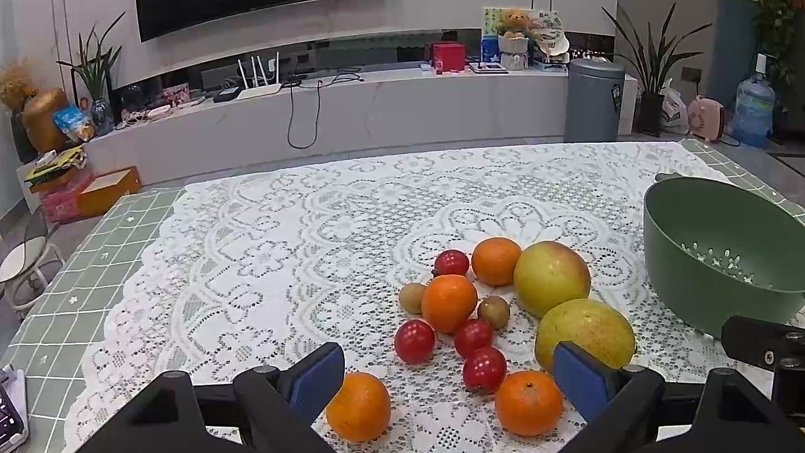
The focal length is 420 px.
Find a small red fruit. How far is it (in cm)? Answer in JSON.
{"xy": [416, 339], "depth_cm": 30.1}
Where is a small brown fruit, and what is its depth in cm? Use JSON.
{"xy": [493, 308], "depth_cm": 32.9}
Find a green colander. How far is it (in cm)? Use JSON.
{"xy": [722, 253], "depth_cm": 40.3}
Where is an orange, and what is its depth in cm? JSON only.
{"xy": [527, 397], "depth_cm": 24.2}
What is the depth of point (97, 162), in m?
1.502
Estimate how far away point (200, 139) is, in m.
1.597
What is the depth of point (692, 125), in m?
2.055
